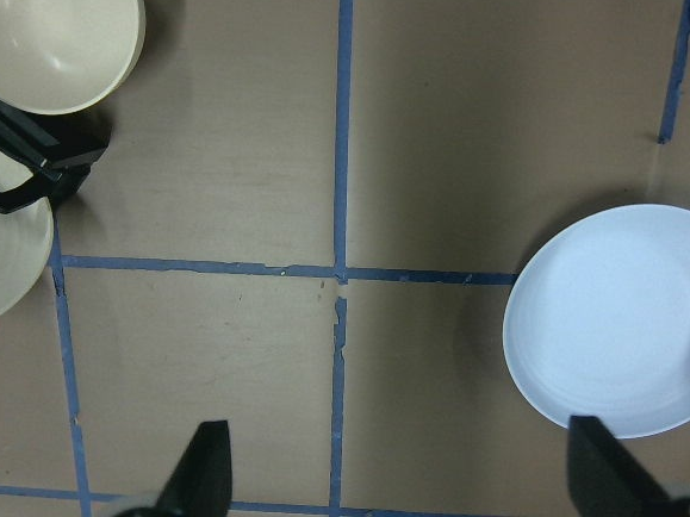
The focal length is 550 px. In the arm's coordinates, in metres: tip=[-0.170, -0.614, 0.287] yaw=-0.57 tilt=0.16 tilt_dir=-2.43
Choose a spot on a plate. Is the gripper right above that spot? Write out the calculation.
Plate: at (616, 315)
Going straight down, the gripper lands at: (383, 210)
Gap right in the image ≈ 0.193 m
Gap up in the image ≈ -0.090 m
Image right, in the arm's axes = (cos(yaw), sin(yaw)) = (cos(-0.57), sin(-0.57)) = (0.842, -0.540)
Image up, in the arm's axes = (-sin(yaw), cos(yaw)) = (0.540, 0.842)
Move = gap right × image right + gap up × image up = 0.193 × (0.842, -0.540) + (-0.090) × (0.540, 0.842) = (0.114, -0.180) m
Target = tip + move = (-0.170, -0.614) + (0.114, -0.180) = (-0.056, -0.794) m
Distance to move = √(0.114² + (-0.180)²) = 0.213 m
Lined up (within 0.02 m)? 0.213 ≥ 0.02, so no
